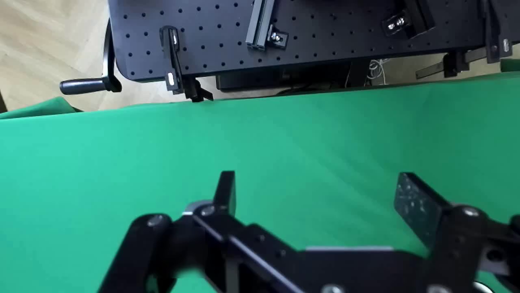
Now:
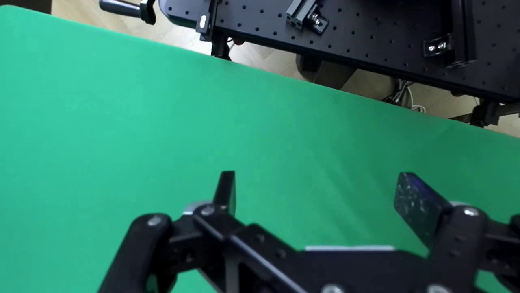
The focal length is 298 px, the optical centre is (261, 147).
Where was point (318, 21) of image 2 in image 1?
[278, 37]
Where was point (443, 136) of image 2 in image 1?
[426, 103]
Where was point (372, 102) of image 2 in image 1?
[353, 95]
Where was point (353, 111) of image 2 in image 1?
[339, 109]
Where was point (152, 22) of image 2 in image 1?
[119, 90]
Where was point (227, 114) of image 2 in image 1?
[226, 153]
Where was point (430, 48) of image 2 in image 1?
[390, 26]
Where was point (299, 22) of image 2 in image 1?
[261, 46]
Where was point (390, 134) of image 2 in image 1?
[379, 118]
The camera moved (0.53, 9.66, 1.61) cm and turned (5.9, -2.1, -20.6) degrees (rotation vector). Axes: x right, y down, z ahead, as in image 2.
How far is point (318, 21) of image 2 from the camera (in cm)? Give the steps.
Same point in image 1: (278, 37)
Lens distortion: small
With the camera's turn undone = (278, 37) rotated by (-5.9, 2.1, 20.6) degrees = (319, 84)
Disparity in y = 84 - 21 = 63 px
Pixels from centre = 84 - 147 = -63 px
Depth = (focal length · move down - pixels from centre · move ahead) / disparity = (298 · 9.66 - (-63) · 1.61) / 63 = (2878.68 - (-101.43)) / 63 = 2980.11 / 63 = 47.3 cm
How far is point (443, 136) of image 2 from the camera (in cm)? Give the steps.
Same point in image 1: (426, 103)
Lens distortion: small
With the camera's turn undone = (426, 103) rotated by (-5.9, 2.1, 20.6) degrees = (440, 197)
Disparity in y = 197 - 136 = 61 px
Pixels from centre = 197 - 147 = 50 px
Depth = (focal length · move down - pixels from centre · move ahead) / disparity = (298 · 9.66 - 50 · 1.61) / 61 = (2878.68 - 80.5) / 61 = 2798.18 / 61 = 45.9 cm
